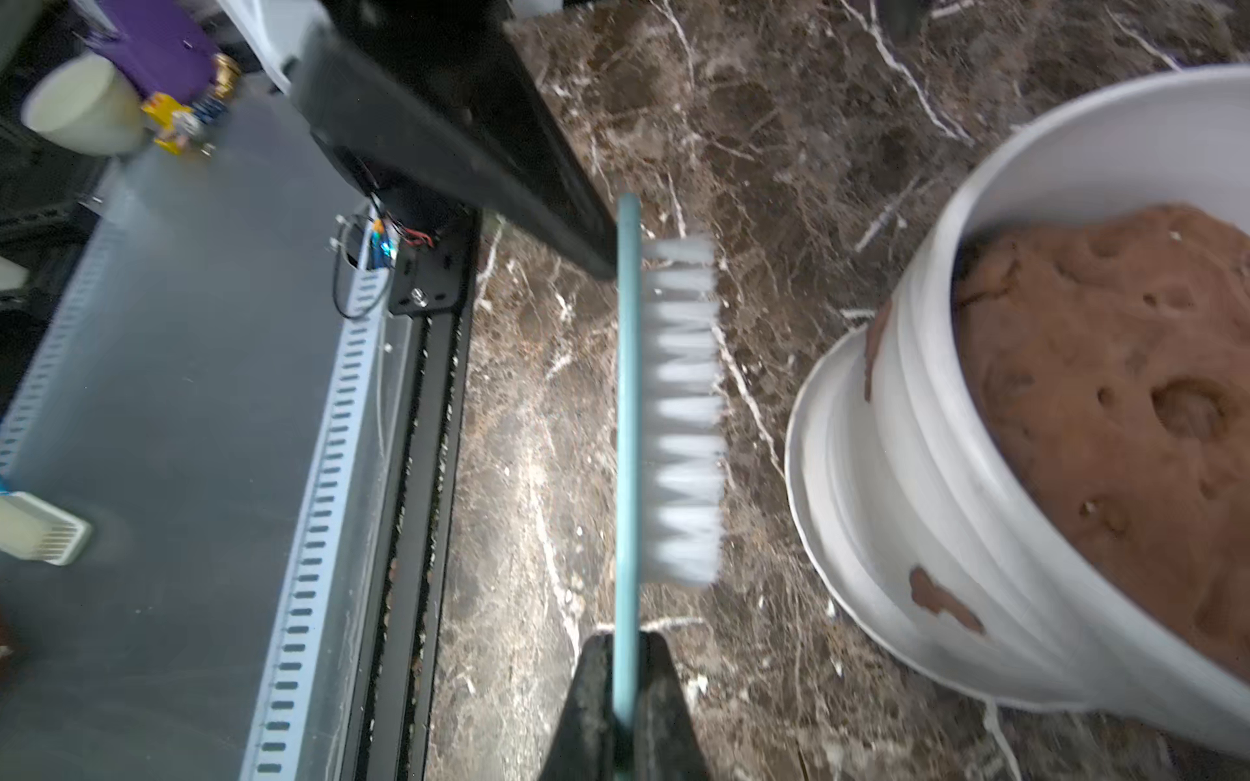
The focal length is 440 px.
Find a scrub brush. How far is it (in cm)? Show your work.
Position in the image: (670, 446)
Edge pixels: (617, 486), (723, 488)
Span in the image = √((723 − 617)² + (488 − 486)²) = 106 px
Real span ≈ 2.0 cm
Distance from the camera = focal length × real span ÷ span in the image = 440 × 2.0 ÷ 106 = 8.3 cm
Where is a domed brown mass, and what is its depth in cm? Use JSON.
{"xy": [1100, 315], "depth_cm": 17.8}
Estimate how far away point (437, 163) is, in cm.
10.5
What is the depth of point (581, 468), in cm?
32.8
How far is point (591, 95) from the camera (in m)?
0.47
